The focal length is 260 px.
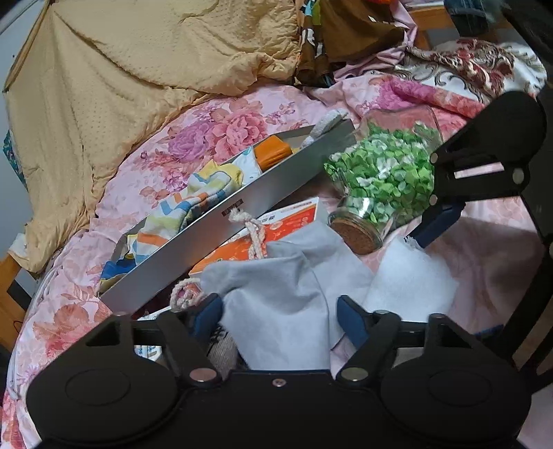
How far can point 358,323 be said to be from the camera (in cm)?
10.6

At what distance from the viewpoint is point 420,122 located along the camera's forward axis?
8.75 inches

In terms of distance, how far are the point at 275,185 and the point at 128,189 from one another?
1.399ft

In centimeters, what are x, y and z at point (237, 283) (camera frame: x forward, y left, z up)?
(14.5, 2.4, -2.5)

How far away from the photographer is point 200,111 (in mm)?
591

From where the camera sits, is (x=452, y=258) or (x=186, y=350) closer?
(x=186, y=350)

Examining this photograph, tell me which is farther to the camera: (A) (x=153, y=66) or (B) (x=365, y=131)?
(A) (x=153, y=66)

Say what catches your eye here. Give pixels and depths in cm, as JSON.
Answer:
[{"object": "grey pouch", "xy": [283, 294], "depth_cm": 14.3}, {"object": "tray", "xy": [221, 238], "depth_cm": 24.6}]

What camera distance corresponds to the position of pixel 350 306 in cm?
11.9

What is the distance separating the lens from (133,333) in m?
0.081

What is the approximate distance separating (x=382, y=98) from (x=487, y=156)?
0.352 metres

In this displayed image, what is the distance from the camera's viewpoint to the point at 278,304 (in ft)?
0.469

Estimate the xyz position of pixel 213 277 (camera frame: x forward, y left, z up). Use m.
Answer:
(0.150, 0.040, -0.023)

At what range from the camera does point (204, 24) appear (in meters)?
0.661

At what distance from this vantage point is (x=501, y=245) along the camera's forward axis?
0.139 metres

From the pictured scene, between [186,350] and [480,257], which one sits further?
[480,257]

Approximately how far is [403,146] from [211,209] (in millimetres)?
194

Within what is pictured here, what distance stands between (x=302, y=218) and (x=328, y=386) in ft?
0.553
